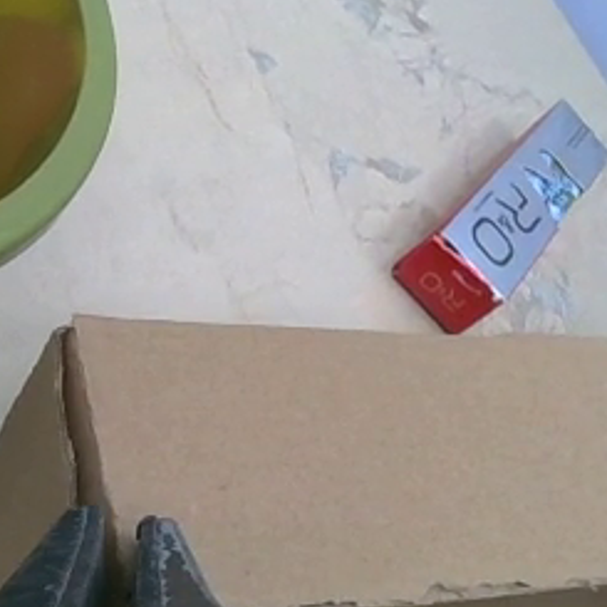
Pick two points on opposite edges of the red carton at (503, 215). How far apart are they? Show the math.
Real span: about 4.6 cm
Opposite edges: (479, 192), (542, 252)
Span in pixels = sqrt((542 - 479)^2 + (252 - 192)^2) = 87 px
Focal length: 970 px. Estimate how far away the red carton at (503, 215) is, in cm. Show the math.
Distance = focal length * real span / span in pixels = 970 * 4.6 / 87 = 51.3 cm
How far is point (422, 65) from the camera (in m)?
0.599
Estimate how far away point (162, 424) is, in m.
0.165
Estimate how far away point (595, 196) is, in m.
0.639
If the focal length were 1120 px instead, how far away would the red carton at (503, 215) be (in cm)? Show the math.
Distance = focal length * real span / span in pixels = 1120 * 4.6 / 87 = 59.2 cm
